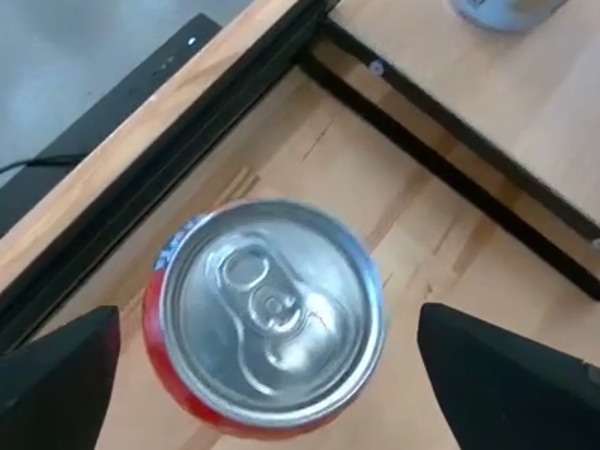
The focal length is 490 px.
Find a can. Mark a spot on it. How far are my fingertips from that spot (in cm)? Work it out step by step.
Where the fingertips would meet: at (274, 329), depth: about 11.0 cm
Can: at (266, 313), depth: about 11.4 cm
Ahead = object depth - fingertip depth = 11.4 - 11.0 = 0.4 cm
Right of the fingertips: about -0.1 cm
Down from the fingertips: about -0.3 cm
Straight-line distance = sqrt(ahead^2 + right^2 + down^2) = sqrt(0.4^2 + (-0.1)^2 + (-0.3)^2) = 0.5 cm
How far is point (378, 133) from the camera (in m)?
0.263
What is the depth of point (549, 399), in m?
0.069
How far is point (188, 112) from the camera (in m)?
0.233
